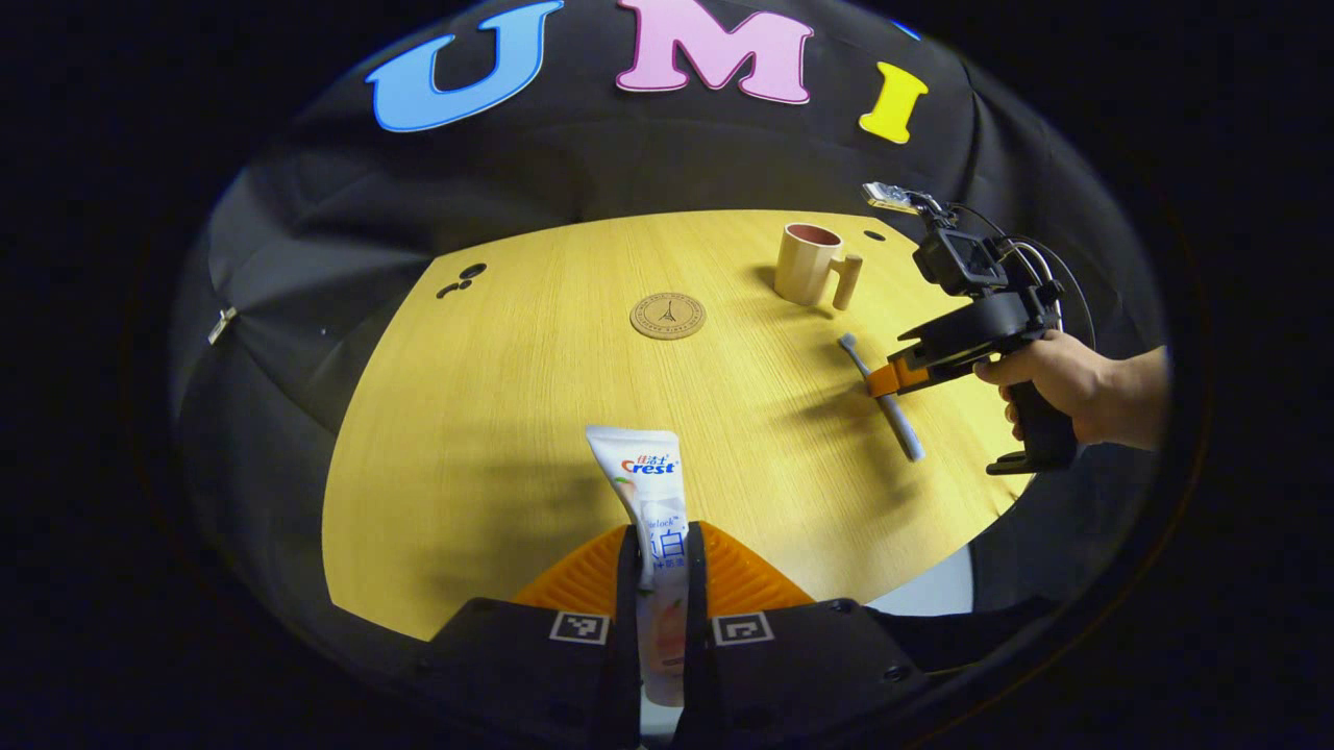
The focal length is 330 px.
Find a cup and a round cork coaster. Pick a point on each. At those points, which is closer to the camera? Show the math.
Cup: at (808, 263), depth ≈ 34.1 cm
Round cork coaster: at (667, 315), depth ≈ 38.1 cm
Comparison: 34.1 < 38.1
Closer to the camera: cup
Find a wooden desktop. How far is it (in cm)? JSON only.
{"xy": [500, 395], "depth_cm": 30.3}
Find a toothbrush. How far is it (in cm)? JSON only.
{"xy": [887, 401], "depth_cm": 28.3}
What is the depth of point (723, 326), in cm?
36.6
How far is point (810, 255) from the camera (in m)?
0.331
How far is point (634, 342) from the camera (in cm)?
35.1
